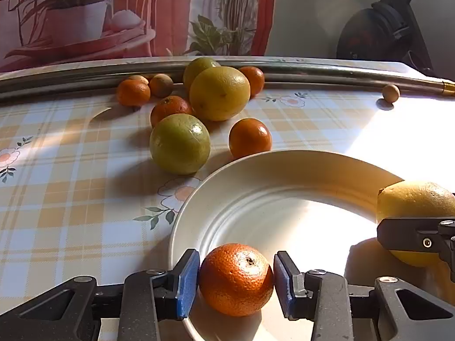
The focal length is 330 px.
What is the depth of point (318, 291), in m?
0.103
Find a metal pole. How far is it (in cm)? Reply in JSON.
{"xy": [22, 85], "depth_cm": 32.4}
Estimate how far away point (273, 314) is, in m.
0.156
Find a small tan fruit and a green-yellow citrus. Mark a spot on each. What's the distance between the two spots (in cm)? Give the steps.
Small tan fruit: at (391, 92), depth ≈ 41.5 cm
Green-yellow citrus: at (180, 144), depth ≈ 23.1 cm
Gap across the image ≈ 27.8 cm
Depth gap = 41.5 - 23.1 = 18.4 cm
Distance = sqrt(gap across the image^2 + depth gap^2) = sqrt(27.8^2 + 18.4^2) = 33.3 cm
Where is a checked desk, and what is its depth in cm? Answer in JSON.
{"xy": [0, 199], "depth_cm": 20.7}
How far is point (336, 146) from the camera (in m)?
0.314
